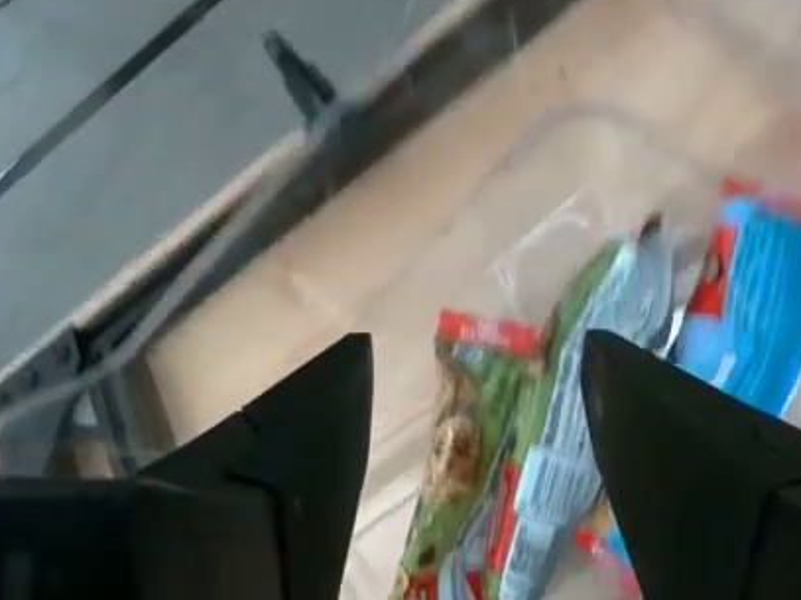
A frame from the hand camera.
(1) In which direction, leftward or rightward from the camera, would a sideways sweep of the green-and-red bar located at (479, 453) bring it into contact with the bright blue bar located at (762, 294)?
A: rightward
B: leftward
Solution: A
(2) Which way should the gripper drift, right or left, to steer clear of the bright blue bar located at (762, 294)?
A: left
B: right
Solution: A
